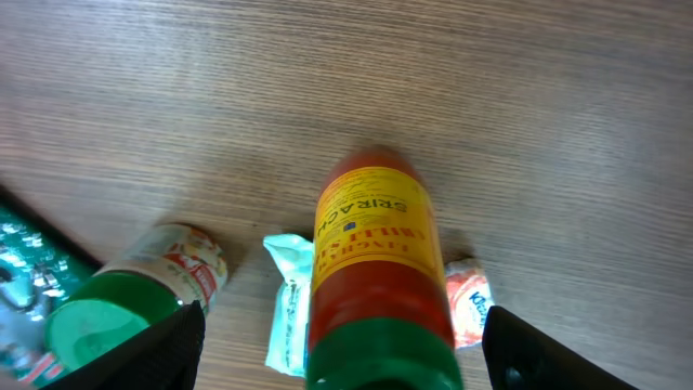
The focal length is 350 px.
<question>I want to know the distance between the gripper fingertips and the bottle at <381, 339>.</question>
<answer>Measured at the fingertips, my distance to the bottle at <381, 339> is 1.2 cm.</answer>
